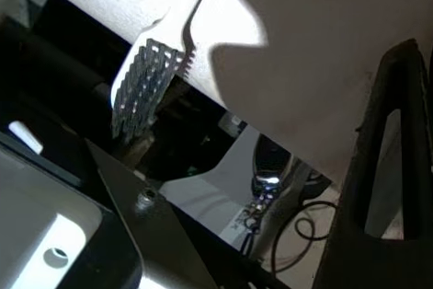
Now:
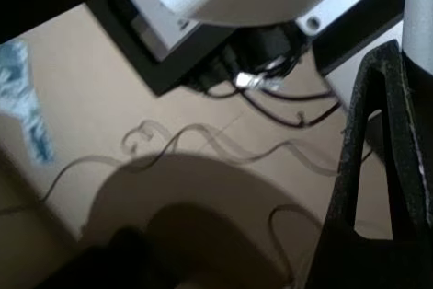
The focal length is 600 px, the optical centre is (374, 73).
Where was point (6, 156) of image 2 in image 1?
out of view
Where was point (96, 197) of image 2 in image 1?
out of view
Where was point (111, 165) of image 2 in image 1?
out of view
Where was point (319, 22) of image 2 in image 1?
out of view
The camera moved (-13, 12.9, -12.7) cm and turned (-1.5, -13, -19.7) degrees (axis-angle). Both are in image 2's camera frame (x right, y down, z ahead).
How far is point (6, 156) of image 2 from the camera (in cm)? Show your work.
Match in image 1: out of view, so can't triangulate
Estimated depth: about 166.4 cm
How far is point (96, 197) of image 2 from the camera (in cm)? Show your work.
Match in image 1: out of view, so can't triangulate
Estimated depth: about 157.9 cm
